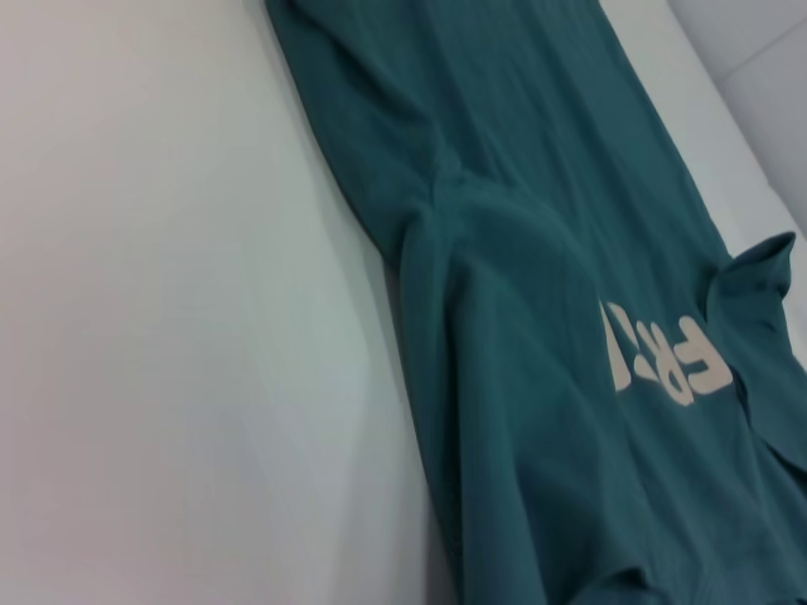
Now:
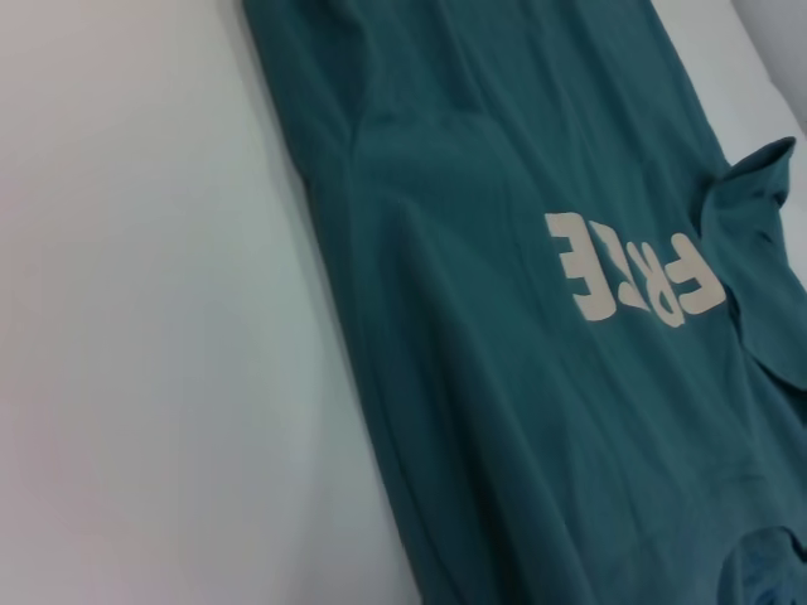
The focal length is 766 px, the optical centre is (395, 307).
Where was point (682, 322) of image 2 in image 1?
[692, 400]
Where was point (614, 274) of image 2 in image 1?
[627, 349]
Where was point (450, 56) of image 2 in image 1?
[474, 144]
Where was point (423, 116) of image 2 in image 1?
[450, 194]
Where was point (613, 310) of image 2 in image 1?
[628, 382]
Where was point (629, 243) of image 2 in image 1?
[639, 323]
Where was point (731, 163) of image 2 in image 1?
[733, 255]
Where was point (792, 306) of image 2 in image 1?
[797, 393]
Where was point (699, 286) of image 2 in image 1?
[706, 367]
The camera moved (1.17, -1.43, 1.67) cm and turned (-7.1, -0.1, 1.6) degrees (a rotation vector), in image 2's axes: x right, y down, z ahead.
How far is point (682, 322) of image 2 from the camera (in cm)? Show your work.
Match in image 1: (692, 400)
Lens distortion: small
Without the rotation = (692, 400) rotated by (7.1, 0.1, -1.6) degrees = (693, 296)
Shift in y = 296 − 322 = -26 px
Pixels from centre = 296 − 307 = -11 px
Depth = (focal length × move down − pixels from centre × move ahead) / shift = (766 × (-1.43) − (-11) × 1.67) / (-26) = (-1095.38 − (-18.37)) / (-26) = -1077.01 / (-26) = 41.4 cm
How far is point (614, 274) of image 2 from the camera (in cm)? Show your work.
Match in image 1: (627, 349)
Lens distortion: small
Without the rotation = (627, 349) rotated by (7.1, 0.1, -1.6) degrees = (629, 247)
Shift in y = 247 − 274 = -27 px
Pixels from centre = 247 − 307 = -60 px
Depth = (focal length × move down − pixels from centre × move ahead) / shift = (766 × (-1.43) − (-60) × 1.67) / (-27) = (-1095.38 − (-100.2)) / (-27) = -995.18 / (-27) = 36.9 cm
